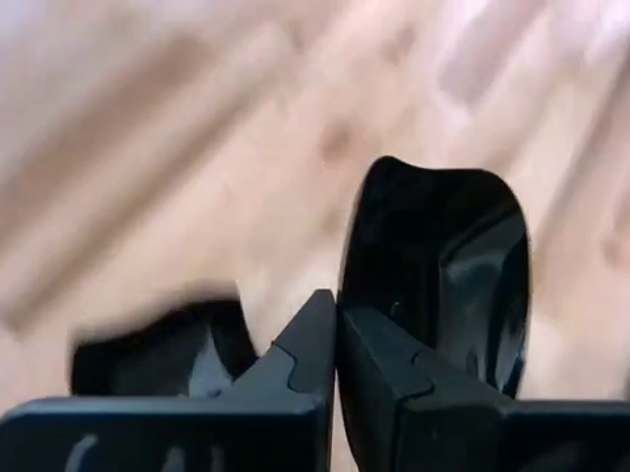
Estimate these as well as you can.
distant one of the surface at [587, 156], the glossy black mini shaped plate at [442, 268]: the surface at [587, 156]
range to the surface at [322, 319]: 8.6 cm
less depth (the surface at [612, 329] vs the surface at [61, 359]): the surface at [61, 359]
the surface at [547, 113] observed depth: 36.5 cm
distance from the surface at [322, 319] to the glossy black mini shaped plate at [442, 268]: 6.4 cm
